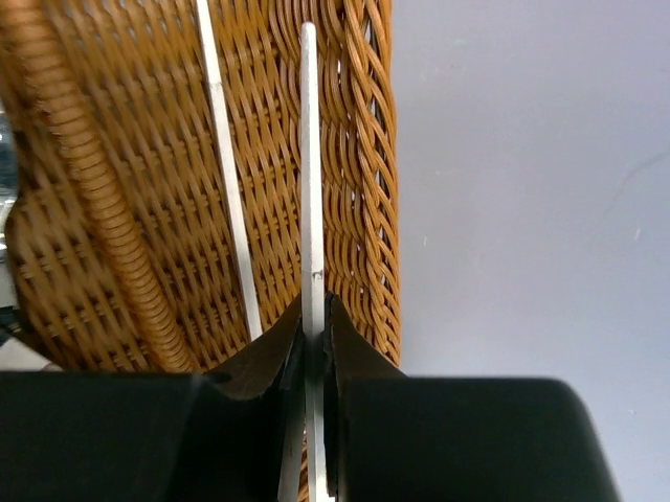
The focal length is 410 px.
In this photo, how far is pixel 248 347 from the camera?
0.310 ft

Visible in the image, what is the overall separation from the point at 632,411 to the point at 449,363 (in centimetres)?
12.1

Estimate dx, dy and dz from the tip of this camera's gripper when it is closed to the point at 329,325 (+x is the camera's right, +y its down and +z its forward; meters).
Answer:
(0.005, 0.002, -0.039)

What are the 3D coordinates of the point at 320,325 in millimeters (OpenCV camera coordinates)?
(-4, 20, 119)

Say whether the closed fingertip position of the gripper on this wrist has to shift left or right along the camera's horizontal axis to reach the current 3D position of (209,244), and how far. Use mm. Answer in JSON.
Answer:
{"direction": "left", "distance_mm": 52}

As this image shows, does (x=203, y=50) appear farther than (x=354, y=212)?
No

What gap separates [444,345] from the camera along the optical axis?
0.31 m

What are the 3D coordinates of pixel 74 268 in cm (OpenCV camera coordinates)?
(-9.8, 0.4, 15.3)

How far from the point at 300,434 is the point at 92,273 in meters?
0.10

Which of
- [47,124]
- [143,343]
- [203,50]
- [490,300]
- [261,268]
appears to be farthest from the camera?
[490,300]

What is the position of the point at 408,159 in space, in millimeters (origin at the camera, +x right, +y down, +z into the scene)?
(46, -61, 255)

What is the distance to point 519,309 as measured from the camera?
246 mm

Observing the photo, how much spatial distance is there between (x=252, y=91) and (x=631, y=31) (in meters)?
0.15

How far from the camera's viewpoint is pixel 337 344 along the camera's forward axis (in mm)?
96

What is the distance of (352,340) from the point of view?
3.90 inches

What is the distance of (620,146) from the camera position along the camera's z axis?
0.557ft

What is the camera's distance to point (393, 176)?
17.1 centimetres

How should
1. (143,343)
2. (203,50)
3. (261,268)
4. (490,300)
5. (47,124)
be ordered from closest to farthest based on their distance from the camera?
(47,124) → (203,50) → (143,343) → (261,268) → (490,300)

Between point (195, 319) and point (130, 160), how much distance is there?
8.0 centimetres

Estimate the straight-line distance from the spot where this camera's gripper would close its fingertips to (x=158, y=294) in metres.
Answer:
0.07

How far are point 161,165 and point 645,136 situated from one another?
0.635 ft

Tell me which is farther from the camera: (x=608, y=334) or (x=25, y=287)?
(x=608, y=334)

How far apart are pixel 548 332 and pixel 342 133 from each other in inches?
6.69

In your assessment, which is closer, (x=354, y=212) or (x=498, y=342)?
(x=354, y=212)

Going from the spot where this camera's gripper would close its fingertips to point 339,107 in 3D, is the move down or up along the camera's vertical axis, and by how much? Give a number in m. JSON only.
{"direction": "up", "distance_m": 0.075}

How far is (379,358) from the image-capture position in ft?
0.29

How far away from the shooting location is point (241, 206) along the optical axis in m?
0.19
